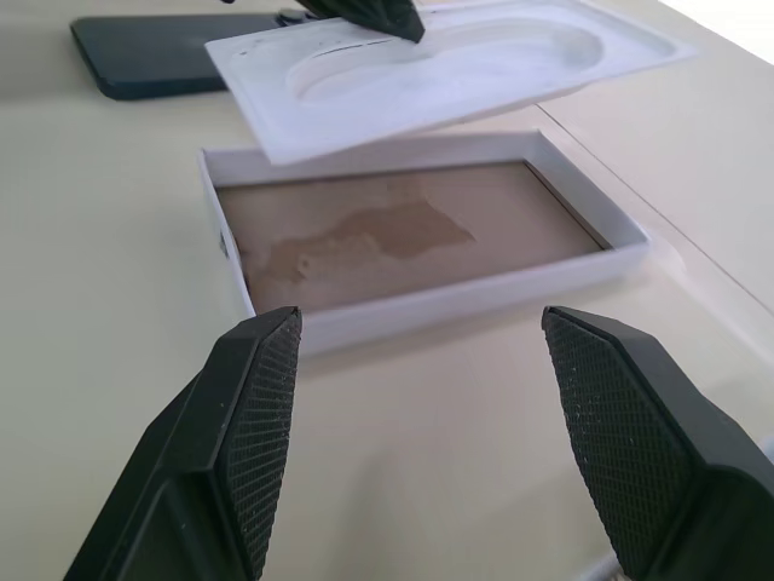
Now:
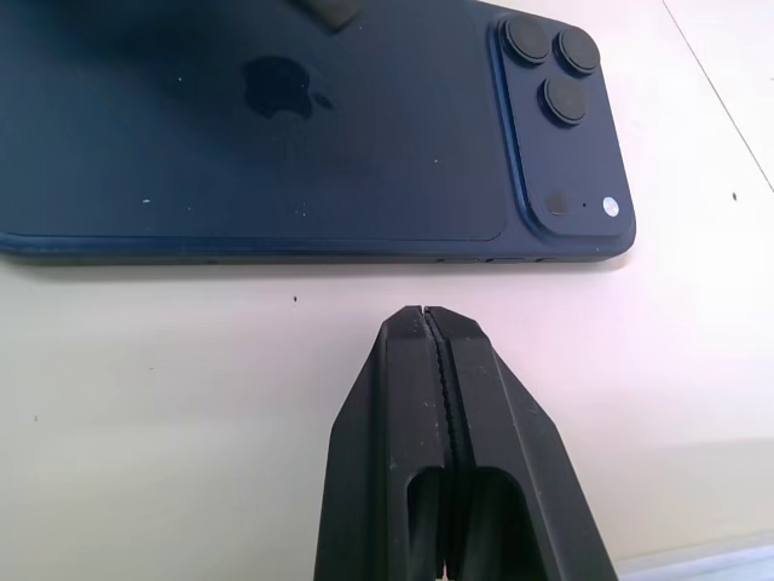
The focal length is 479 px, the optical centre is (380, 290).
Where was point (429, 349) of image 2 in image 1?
on the gripper
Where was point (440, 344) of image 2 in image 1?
on the gripper
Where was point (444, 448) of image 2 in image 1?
on the gripper
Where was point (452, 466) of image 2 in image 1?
on the gripper
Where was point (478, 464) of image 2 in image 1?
on the gripper
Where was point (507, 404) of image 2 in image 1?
on the gripper
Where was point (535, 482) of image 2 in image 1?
on the gripper
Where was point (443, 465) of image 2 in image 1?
on the gripper
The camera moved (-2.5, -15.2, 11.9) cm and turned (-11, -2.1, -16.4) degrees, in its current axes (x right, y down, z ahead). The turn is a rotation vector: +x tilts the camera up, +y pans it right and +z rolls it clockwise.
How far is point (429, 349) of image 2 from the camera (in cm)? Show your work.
Same point in image 1: it moves with the camera, so can't triangulate
Depth by eye ≈ 7.3 cm
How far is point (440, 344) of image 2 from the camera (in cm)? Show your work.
Same point in image 1: it moves with the camera, so can't triangulate
Depth by eye ≈ 7.5 cm
